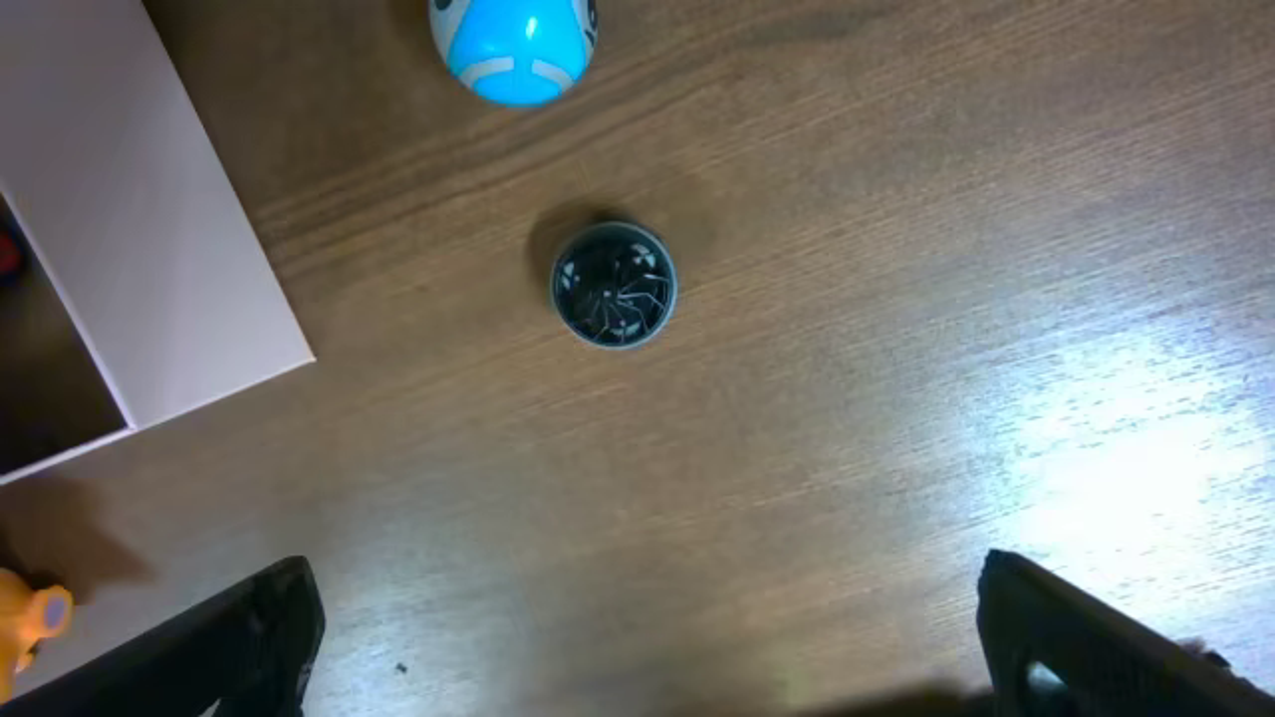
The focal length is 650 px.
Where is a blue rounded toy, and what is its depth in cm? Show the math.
Pixel: (514, 42)
Edges: (441, 53), (590, 53)
Span in the image = 590 − 441 = 149 px
Real span ≈ 5.3 cm
Distance from the camera = focal length × real span / span in the image = 650 × 5.3 / 149 = 23.1 cm
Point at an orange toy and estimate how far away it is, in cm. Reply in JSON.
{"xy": [32, 608], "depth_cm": 36.1}
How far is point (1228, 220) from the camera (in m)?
0.253
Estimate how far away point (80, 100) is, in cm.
29.8
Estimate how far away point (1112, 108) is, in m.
0.248
